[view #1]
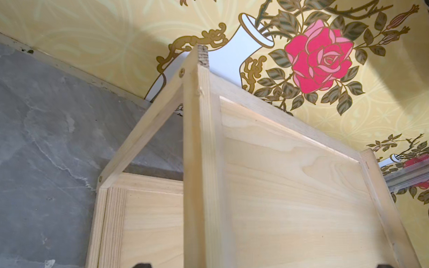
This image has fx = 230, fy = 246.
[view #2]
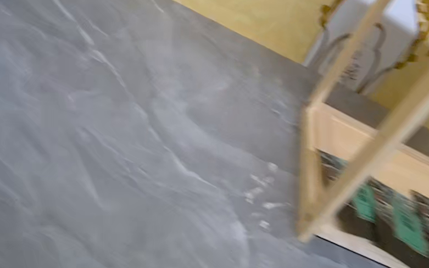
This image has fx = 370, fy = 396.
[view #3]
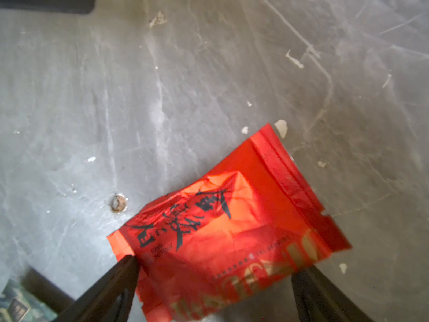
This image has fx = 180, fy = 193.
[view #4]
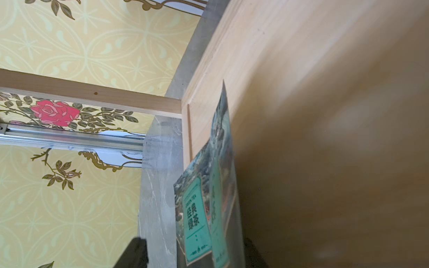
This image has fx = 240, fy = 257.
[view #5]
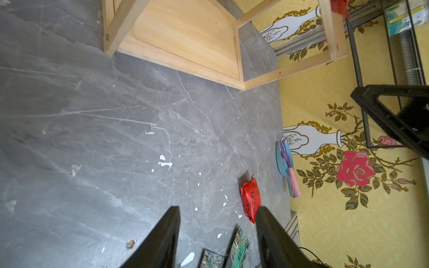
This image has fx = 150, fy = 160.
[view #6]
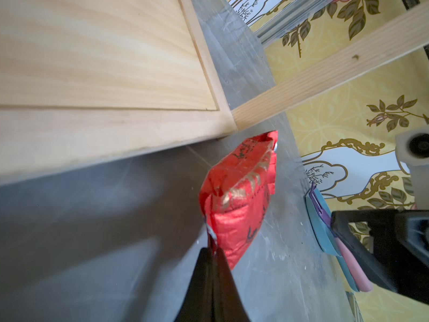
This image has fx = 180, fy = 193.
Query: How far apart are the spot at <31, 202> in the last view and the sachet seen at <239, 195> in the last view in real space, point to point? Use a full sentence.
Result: The 3D distance between the spot at <31, 202> in the last view and the sachet seen at <239, 195> in the last view comes to 8.1 cm.
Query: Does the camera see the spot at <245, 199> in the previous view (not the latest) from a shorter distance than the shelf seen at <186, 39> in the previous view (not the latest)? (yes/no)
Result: No
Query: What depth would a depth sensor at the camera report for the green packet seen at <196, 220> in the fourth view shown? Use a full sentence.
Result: Measured from the camera, the green packet seen at <196, 220> in the fourth view shown is 17.3 cm away.
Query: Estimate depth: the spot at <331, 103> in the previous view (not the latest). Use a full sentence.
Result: The picture puts the spot at <331, 103> in the previous view (not the latest) at a depth of 62.9 cm.
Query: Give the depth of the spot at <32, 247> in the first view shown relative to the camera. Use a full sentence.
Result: The range from the camera to the spot at <32, 247> in the first view shown is 25.8 cm.
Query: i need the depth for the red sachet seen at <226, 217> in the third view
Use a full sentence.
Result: As far as I can tell, the red sachet seen at <226, 217> in the third view is 7.9 cm from the camera.
